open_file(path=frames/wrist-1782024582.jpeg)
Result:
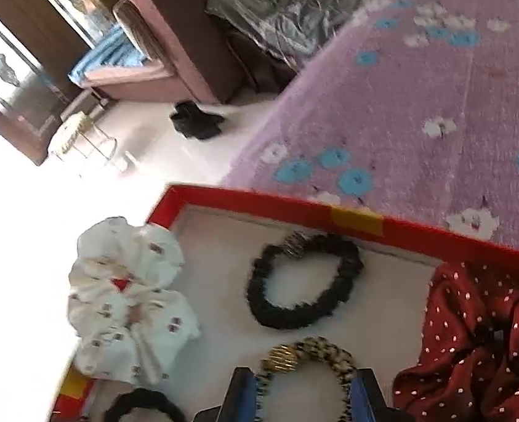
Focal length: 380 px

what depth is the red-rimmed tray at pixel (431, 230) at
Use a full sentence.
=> In camera coordinates, the red-rimmed tray at pixel (431, 230) has a depth of 148 mm.
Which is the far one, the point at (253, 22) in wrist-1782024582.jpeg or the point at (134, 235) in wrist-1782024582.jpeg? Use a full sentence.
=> Of the point at (253, 22) in wrist-1782024582.jpeg and the point at (134, 235) in wrist-1782024582.jpeg, the one sitting further away is the point at (253, 22) in wrist-1782024582.jpeg.
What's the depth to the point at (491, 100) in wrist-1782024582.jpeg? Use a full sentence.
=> The distance from the camera to the point at (491, 100) in wrist-1782024582.jpeg comes out to 214 mm.
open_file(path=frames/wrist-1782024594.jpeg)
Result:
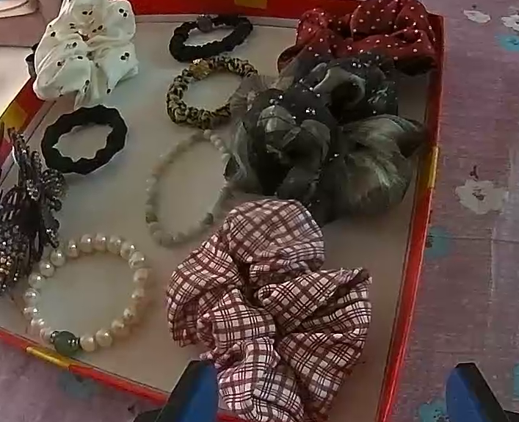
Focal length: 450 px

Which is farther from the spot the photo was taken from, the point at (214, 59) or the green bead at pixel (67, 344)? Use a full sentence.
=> Out of the point at (214, 59) and the green bead at pixel (67, 344), the one further from the camera is the point at (214, 59).
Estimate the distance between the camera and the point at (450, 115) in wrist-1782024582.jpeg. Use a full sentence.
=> The depth of the point at (450, 115) in wrist-1782024582.jpeg is 220 mm.
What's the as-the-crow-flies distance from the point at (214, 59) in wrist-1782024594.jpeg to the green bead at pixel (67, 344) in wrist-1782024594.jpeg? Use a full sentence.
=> The segment joining the point at (214, 59) in wrist-1782024594.jpeg and the green bead at pixel (67, 344) in wrist-1782024594.jpeg has a length of 192 mm.
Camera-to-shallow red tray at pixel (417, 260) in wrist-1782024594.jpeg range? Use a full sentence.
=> Measured from the camera, the shallow red tray at pixel (417, 260) in wrist-1782024594.jpeg is 177 mm away.
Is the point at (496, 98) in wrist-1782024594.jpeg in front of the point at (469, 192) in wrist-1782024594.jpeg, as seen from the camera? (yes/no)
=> no
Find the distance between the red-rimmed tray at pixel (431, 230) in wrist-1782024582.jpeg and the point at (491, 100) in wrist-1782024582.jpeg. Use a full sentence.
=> The actual distance between the red-rimmed tray at pixel (431, 230) in wrist-1782024582.jpeg and the point at (491, 100) in wrist-1782024582.jpeg is close to 136 mm.
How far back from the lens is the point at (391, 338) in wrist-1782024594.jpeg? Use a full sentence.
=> As far as I can tell, the point at (391, 338) in wrist-1782024594.jpeg is 178 mm from the camera.
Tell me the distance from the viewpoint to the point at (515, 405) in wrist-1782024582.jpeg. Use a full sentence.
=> The camera sees the point at (515, 405) in wrist-1782024582.jpeg at a depth of 90 mm.
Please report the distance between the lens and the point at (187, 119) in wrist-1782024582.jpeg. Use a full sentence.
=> The point at (187, 119) in wrist-1782024582.jpeg is at a depth of 1733 mm.
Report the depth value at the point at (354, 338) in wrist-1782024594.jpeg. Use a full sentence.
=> The point at (354, 338) in wrist-1782024594.jpeg is at a depth of 156 mm.
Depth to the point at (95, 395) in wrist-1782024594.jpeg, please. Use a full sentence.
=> The distance from the camera to the point at (95, 395) in wrist-1782024594.jpeg comes out to 190 mm.
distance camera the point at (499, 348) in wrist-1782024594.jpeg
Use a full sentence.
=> From where the picture was taken, the point at (499, 348) in wrist-1782024594.jpeg is about 171 mm away.
